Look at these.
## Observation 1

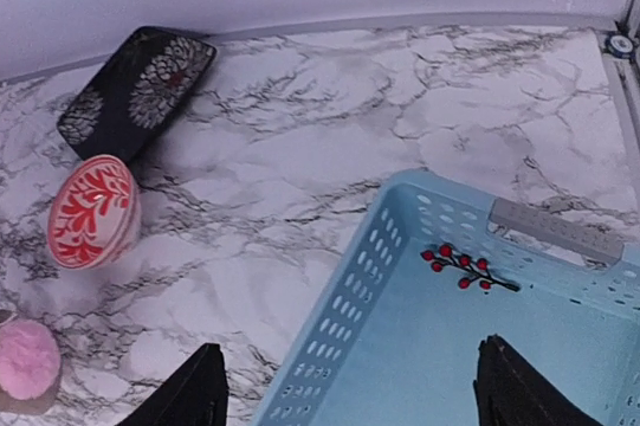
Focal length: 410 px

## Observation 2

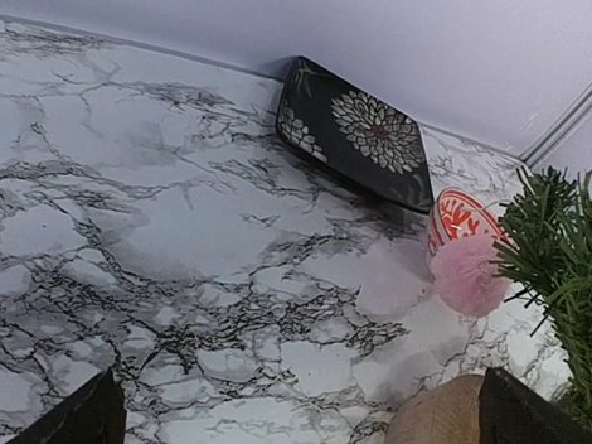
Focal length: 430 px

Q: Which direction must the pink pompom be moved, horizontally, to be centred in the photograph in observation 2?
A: left
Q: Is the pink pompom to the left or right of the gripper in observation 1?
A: left
